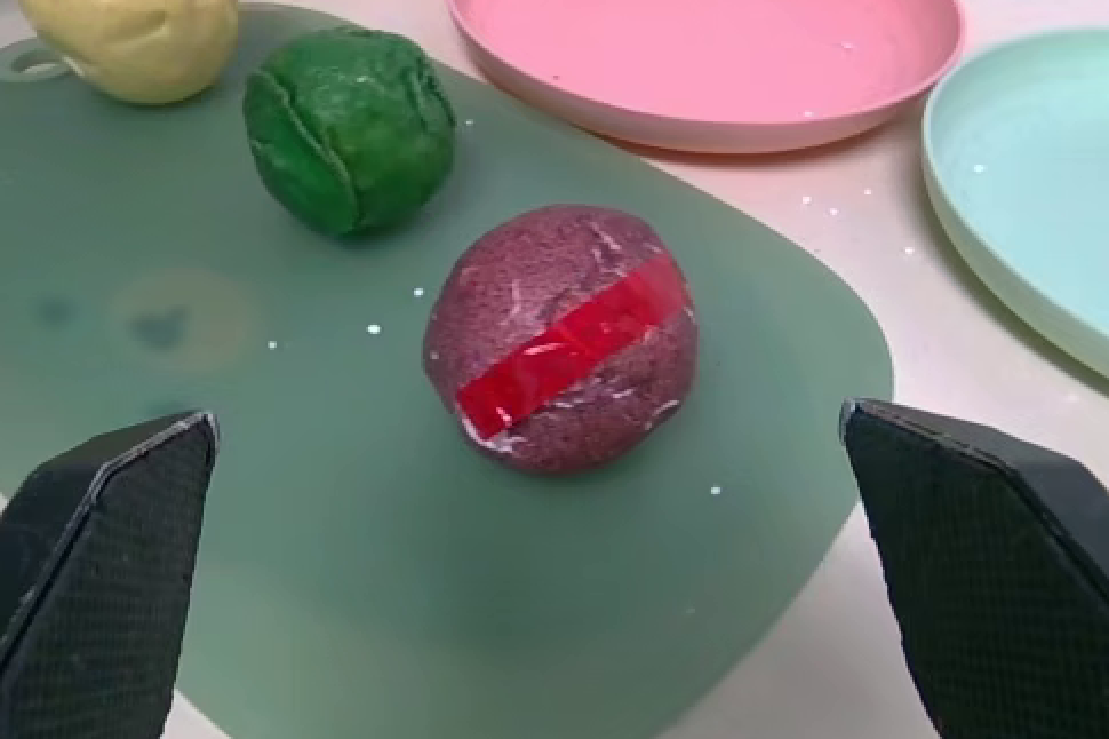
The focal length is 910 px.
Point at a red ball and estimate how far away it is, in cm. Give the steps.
Position in the image: (561, 330)
Edges: (456, 413), (673, 260)
Size in the image = sqrt((673 - 456)^2 + (413 - 260)^2) = 266 px
Real size: about 5.8 cm
Depth = focal length * real size / size in the image = 910 * 5.8 / 266 = 19.8 cm
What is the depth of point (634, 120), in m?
0.296
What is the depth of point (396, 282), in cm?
25.7
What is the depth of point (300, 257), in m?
0.266
